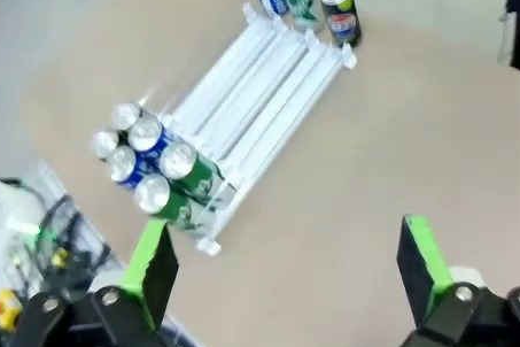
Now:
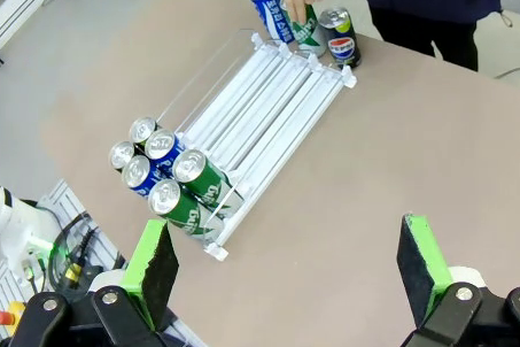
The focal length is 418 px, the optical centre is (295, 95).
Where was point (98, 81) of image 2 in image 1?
[79, 53]
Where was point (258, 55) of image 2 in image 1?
[251, 29]
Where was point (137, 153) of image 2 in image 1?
[121, 142]
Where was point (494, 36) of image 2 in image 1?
[490, 4]
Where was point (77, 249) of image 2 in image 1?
[63, 233]
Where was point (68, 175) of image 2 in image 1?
[50, 157]
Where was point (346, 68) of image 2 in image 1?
[346, 47]
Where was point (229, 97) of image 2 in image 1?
[219, 74]
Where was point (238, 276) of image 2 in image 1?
[232, 272]
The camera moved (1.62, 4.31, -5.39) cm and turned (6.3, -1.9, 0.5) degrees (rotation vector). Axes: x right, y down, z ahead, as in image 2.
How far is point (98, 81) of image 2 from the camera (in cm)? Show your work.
Match in image 1: (79, 53)
Lens distortion: too large to triangulate
Depth ≈ 100.1 cm
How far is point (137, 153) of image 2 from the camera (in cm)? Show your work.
Match in image 1: (121, 142)
Lens distortion: too large to triangulate
Depth ≈ 64.3 cm
